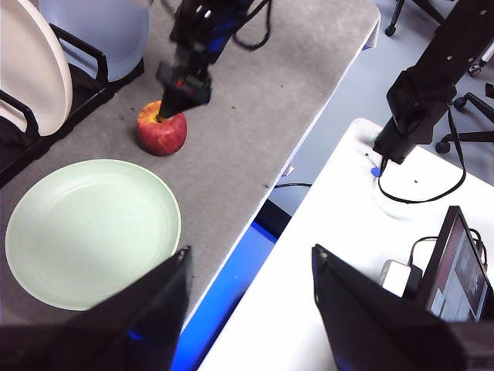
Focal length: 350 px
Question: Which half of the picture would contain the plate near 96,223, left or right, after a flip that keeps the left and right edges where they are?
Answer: left

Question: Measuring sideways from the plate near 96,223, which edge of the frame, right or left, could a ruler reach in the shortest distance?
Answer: left

